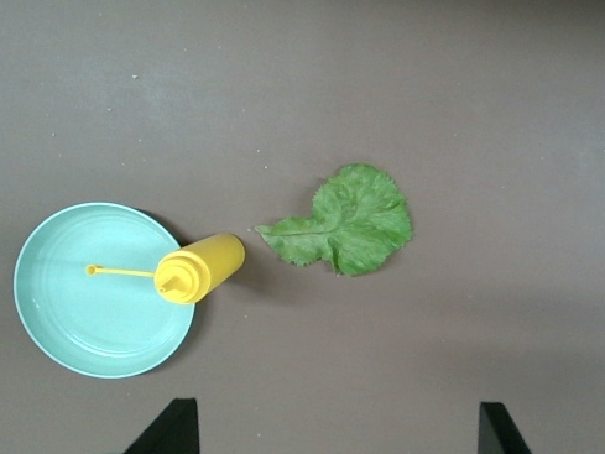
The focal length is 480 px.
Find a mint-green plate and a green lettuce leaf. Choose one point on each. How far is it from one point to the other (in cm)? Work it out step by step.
Mint-green plate: pixel (105, 325), depth ≈ 55.1 cm
Green lettuce leaf: pixel (359, 223), depth ≈ 53.9 cm
Gap in the image plane ≈ 31.8 cm
Depth gap = 55.1 - 53.9 = 1.2 cm
Distance = √(gap in the image plane² + depth gap²) = √(31.8² + 1.2²) = 31.8 cm
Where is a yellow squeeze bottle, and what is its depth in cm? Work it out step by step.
Location: (193, 270)
Opposite edges: (188, 245), (211, 289)
Size in pixels = √((211 - 188)² + (289 - 245)²) = 50 px
Actual size ≈ 4.5 cm
Depth = focal length × actual size / size in pixels = 480 × 4.5 / 50 = 43.2 cm
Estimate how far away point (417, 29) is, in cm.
52.8
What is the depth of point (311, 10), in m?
0.52
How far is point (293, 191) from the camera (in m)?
0.55
